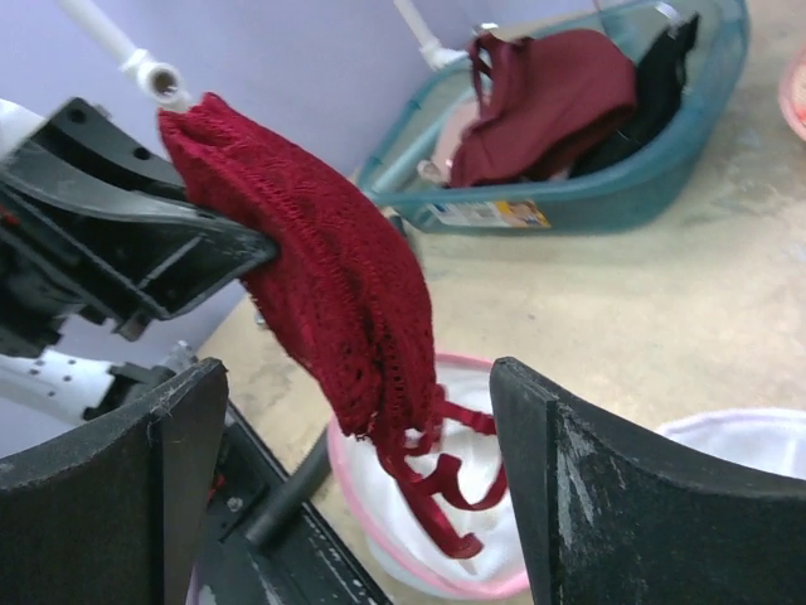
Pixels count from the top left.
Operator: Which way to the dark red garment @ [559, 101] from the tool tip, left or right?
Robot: right
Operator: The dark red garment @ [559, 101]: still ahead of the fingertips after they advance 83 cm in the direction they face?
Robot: no
